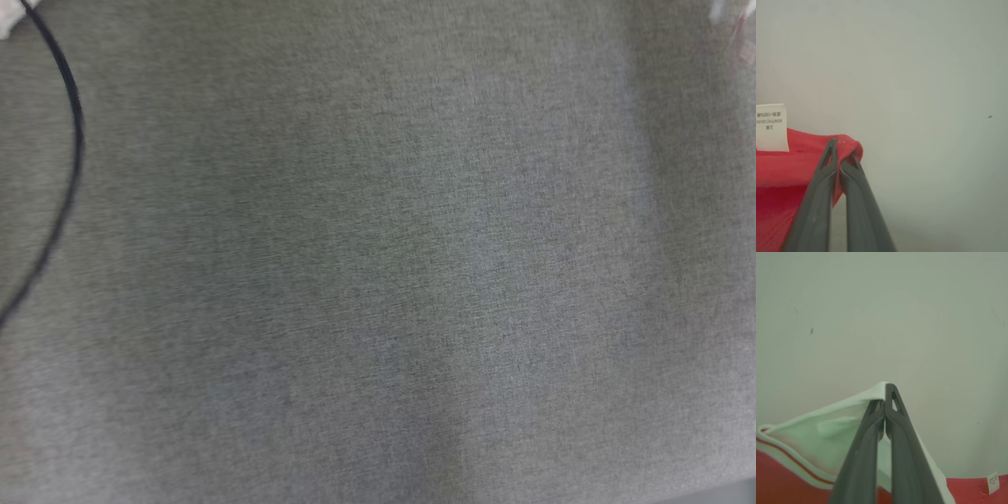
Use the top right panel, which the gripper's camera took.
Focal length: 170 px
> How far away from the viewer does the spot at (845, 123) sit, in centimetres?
31
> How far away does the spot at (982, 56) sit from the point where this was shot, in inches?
12
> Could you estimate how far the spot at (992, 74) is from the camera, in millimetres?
305
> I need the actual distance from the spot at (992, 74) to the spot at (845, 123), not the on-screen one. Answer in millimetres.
246
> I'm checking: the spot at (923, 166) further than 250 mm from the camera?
Yep
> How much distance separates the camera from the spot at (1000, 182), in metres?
0.38
